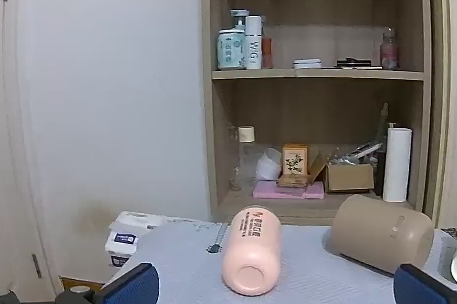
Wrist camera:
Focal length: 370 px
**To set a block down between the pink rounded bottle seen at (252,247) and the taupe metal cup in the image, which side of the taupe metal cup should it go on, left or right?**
Left

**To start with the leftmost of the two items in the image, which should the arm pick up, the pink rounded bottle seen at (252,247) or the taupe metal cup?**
The pink rounded bottle

